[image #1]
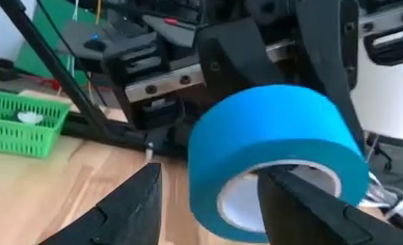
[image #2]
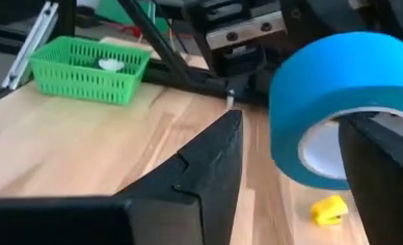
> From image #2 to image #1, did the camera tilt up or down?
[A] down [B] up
B
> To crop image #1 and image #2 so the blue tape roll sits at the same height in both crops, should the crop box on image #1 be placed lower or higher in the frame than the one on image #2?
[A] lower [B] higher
A
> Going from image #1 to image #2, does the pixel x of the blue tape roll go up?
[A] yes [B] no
A
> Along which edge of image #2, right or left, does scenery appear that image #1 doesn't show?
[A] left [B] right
A
